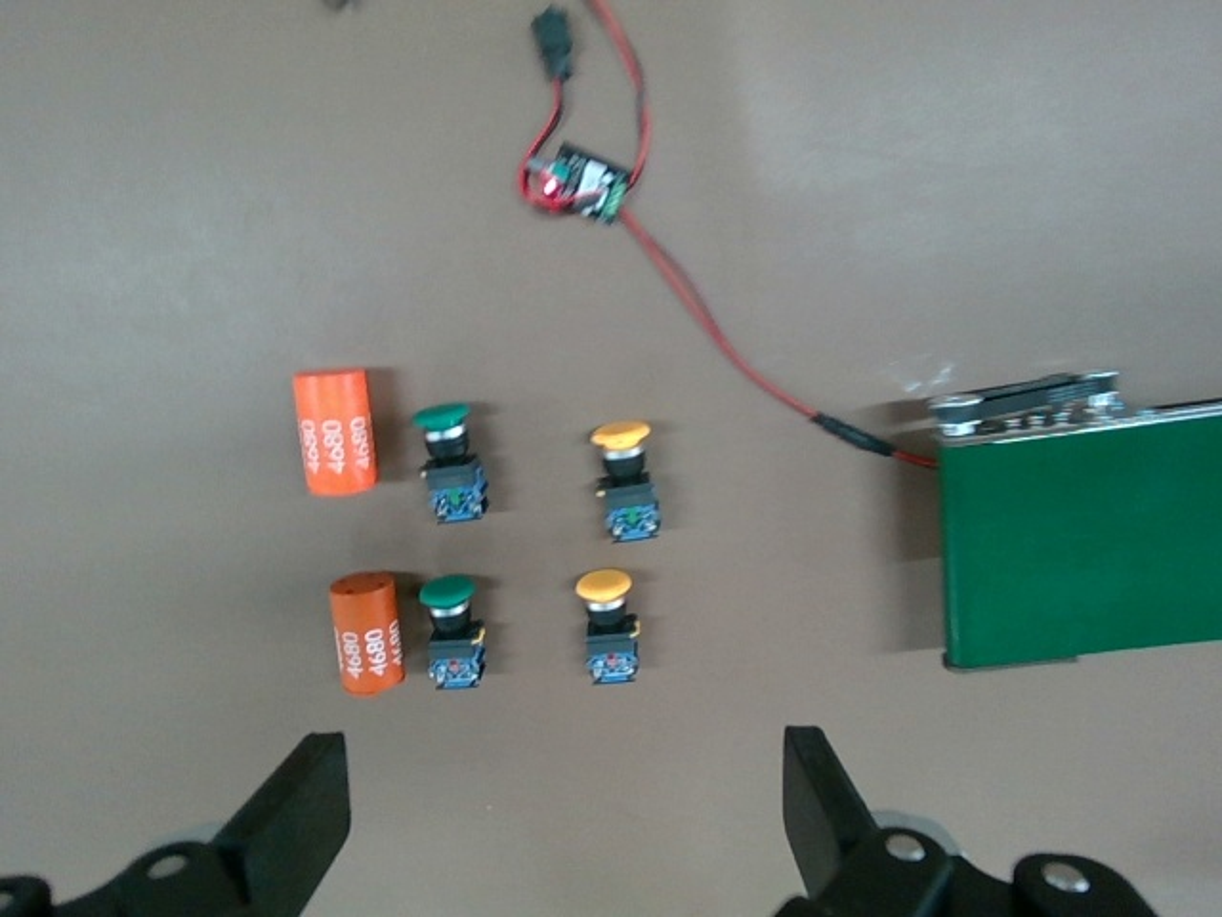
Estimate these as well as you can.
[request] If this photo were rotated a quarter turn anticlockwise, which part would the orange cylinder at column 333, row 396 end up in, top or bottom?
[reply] bottom
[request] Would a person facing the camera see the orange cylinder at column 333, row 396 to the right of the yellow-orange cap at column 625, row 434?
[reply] yes
